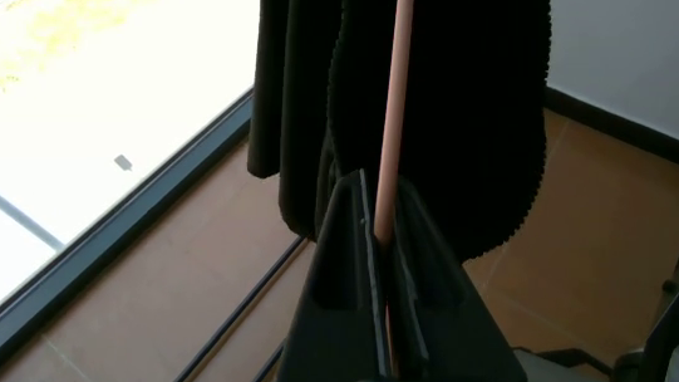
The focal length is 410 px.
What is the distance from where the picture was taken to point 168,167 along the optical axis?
1.396 metres

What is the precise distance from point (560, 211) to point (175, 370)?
4.154 ft

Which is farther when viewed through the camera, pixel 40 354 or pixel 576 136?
pixel 576 136

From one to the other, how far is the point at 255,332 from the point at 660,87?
1459 mm

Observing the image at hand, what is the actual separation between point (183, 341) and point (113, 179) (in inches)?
22.60

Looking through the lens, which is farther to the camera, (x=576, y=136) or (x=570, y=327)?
(x=576, y=136)

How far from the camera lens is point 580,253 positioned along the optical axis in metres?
1.239

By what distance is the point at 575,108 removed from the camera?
1.490 m

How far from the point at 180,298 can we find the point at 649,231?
1477mm

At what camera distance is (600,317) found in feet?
3.712

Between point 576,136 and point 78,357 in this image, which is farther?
point 576,136

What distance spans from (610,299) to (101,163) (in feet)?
5.190

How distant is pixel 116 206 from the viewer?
4.258 feet

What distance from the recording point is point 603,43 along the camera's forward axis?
1.284 m

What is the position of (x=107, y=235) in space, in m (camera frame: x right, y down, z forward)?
(-0.723, 0.139, 1.255)

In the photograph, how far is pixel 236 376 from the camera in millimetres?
1057

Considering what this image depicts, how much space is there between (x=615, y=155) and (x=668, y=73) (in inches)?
12.46

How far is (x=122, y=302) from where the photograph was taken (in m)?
1.181

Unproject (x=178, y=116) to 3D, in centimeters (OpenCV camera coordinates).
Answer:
(-55.2, -25.6, 139.9)

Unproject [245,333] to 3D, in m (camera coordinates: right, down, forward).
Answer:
(-0.263, 0.398, 1.118)

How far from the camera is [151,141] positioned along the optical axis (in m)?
1.356
